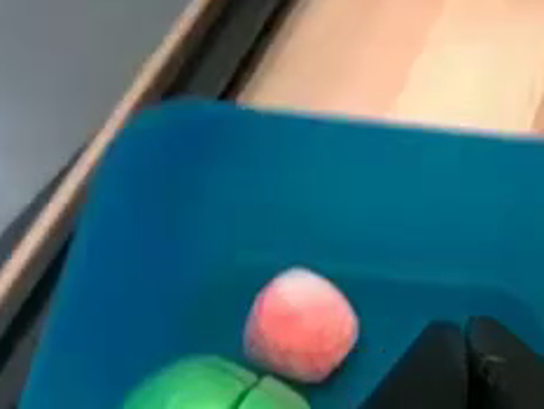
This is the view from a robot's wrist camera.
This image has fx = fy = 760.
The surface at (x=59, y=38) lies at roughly 143 cm from the camera.
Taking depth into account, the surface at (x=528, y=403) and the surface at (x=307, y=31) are 23 cm apart.
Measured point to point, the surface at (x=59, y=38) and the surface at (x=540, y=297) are 133 cm apart.
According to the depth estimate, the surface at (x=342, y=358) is 21 cm from the camera.
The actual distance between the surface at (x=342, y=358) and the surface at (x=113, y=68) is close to 123 cm.
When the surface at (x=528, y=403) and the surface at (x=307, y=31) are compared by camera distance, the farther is the surface at (x=307, y=31).
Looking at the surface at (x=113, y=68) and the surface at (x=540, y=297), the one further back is the surface at (x=113, y=68).
